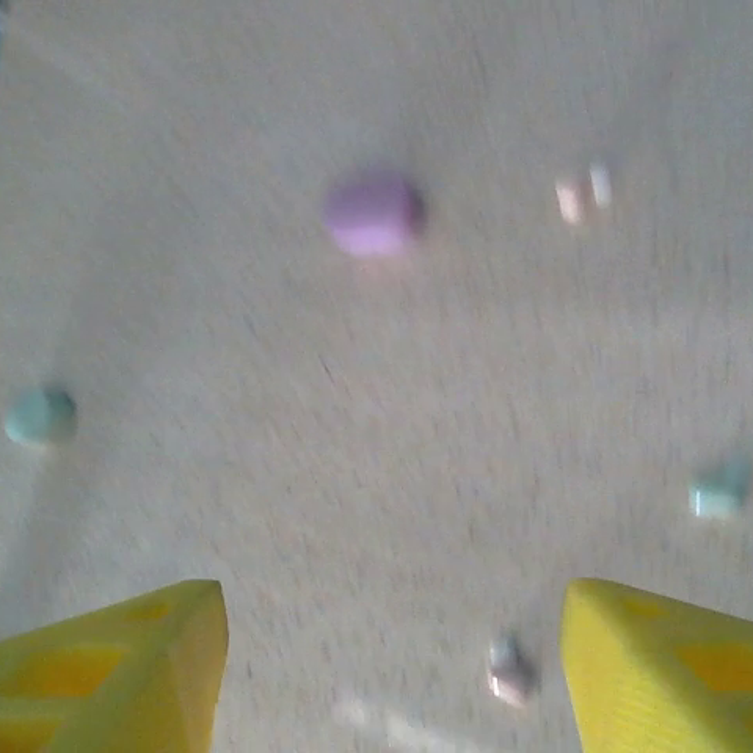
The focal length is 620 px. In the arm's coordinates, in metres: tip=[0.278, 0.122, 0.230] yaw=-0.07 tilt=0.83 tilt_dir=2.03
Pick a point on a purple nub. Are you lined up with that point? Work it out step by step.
Purple nub: pixel (372, 210)
Spot straight below the gripper: (623, 553)
Offset right in the image ≈ -0.113 m
Offset up in the image ≈ 0.188 m
Image right, in the arm's axes = (cos(yaw), sin(yaw)) = (cos(-0.07), sin(-0.07)) = (0.998, -0.070)
Image up, in the arm's axes = (-sin(yaw), cos(yaw)) = (0.070, 0.998)
Move = offset right × image right + offset up × image up = -0.113 × (0.998, -0.070) + 0.188 × (0.070, 0.998) = (-0.100, 0.196) m
Goal = tip + move = (0.278, 0.122) + (-0.100, 0.196) = (0.178, 0.318) m
Length of the move = √((-0.100)² + 0.196²) = 0.220 m
Lined up (within 0.02 m)? 0.220 ≥ 0.02, so no
